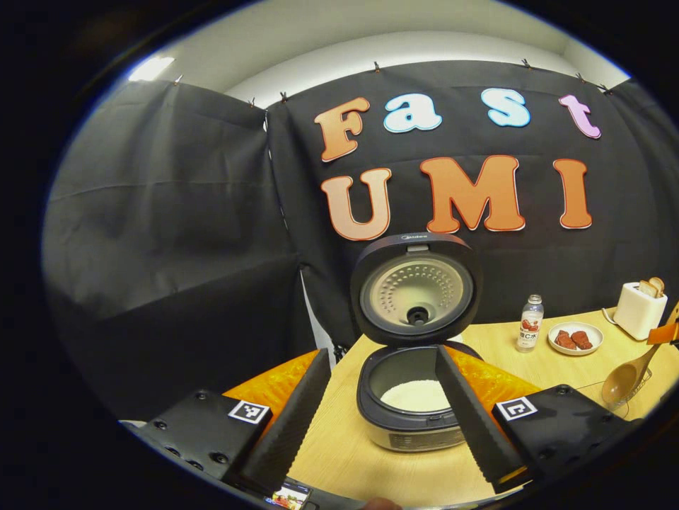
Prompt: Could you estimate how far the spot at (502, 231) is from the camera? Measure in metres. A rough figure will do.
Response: 0.64 m

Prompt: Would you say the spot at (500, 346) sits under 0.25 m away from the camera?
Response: nope

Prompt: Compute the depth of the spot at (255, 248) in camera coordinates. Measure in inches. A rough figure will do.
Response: 36 in

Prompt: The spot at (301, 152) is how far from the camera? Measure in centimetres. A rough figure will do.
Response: 106 cm

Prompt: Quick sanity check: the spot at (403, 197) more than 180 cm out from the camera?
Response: nope

